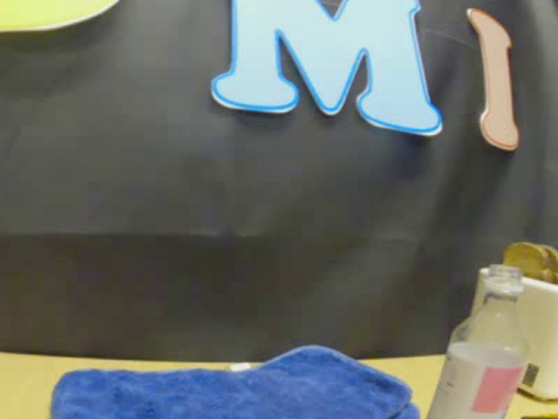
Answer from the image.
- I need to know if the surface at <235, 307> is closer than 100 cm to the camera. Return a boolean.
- true
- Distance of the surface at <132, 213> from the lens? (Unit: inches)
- 21.5 in
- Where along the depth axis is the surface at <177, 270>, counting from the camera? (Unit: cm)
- 56.7 cm
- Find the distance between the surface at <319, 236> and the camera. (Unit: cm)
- 64.7 cm
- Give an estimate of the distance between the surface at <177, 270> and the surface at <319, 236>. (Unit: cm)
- 21.1 cm
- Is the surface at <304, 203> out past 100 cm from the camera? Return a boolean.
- false
